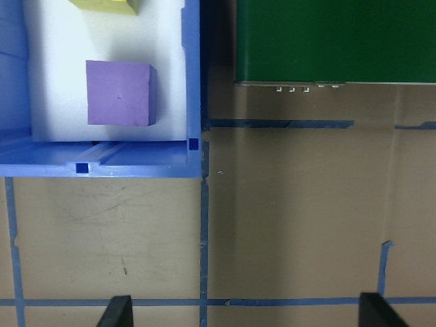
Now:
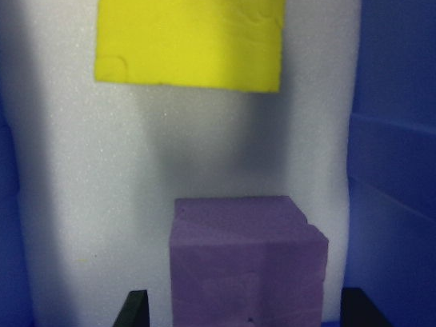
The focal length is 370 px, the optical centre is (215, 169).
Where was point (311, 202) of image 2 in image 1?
[168, 73]
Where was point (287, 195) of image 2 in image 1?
[156, 68]
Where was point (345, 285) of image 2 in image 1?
[186, 118]
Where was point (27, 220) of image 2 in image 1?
[31, 73]
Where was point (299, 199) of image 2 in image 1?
[162, 71]
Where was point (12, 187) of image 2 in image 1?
[25, 54]
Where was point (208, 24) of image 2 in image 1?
out of view
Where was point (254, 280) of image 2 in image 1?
[120, 77]
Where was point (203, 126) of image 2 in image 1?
[115, 32]
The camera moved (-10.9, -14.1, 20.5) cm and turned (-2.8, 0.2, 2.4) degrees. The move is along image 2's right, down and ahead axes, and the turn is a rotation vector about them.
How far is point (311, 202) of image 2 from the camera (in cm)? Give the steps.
In image 1: (168, 73)
Lens distortion: small
With the camera's turn undone = (168, 73) rotated by (2.8, -0.2, -2.4) degrees = (162, 56)
Parallax in x = 162 − 311 = -149 px
Pixels from centre = 162 − 215 = -53 px
Depth = (focal length × move right − pixels from centre × move ahead) ÷ parallax = (370 × (-10.9) − (-53) × 20.5) ÷ (-149) = (-4033 − (-1086.5)) ÷ (-149) = -2946.5 ÷ (-149) = 19.8 cm
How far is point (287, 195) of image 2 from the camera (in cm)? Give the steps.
In image 1: (156, 68)
Lens distortion: small
With the camera's turn undone = (156, 68) rotated by (2.8, -0.2, -2.4) degrees = (149, 51)
Parallax in y = 51 − 195 = -144 px
Pixels from centre = 51 − 169 = -118 px
Depth = (focal length × move down − pixels from centre × move ahead) ÷ parallax = (370 × (-14.1) − (-118) × 20.5) ÷ (-144) = (-5217 − (-2419)) ÷ (-144) = -2798 ÷ (-144) = 19.4 cm
